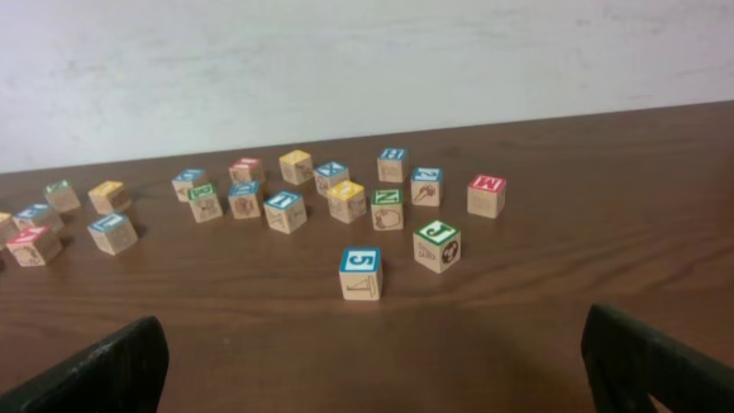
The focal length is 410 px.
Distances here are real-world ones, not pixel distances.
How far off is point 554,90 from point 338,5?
325 mm

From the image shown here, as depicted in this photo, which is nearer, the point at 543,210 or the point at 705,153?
the point at 543,210

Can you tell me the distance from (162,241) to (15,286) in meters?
0.14

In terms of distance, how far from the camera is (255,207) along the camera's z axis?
450 mm

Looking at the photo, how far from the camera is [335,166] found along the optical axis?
1.544 feet

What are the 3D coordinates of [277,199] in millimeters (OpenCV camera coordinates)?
(-92, -7, 422)

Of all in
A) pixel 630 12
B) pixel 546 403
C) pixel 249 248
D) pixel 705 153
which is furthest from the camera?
pixel 630 12

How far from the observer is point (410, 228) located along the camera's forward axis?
0.41 m

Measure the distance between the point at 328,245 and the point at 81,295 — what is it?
231mm

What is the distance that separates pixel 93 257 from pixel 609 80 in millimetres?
688

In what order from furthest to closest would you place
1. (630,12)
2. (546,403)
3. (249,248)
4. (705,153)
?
(630,12)
(705,153)
(249,248)
(546,403)

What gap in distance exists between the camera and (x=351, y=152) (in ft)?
1.88

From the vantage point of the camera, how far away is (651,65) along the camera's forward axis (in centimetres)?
56.5

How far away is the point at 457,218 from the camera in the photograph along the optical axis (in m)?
0.42

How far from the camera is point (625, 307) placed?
30.0cm

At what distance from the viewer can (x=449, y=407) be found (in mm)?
251

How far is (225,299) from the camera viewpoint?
35.1cm

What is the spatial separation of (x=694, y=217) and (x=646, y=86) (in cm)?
29.0

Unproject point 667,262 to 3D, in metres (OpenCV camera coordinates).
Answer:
(0.244, 0.046, 0.332)

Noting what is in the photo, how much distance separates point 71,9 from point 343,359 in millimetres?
566

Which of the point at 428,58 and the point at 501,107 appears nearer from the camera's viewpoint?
the point at 428,58

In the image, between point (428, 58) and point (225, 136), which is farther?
point (225, 136)

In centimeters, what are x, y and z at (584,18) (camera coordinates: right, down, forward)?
(28.5, -24.7, 53.2)
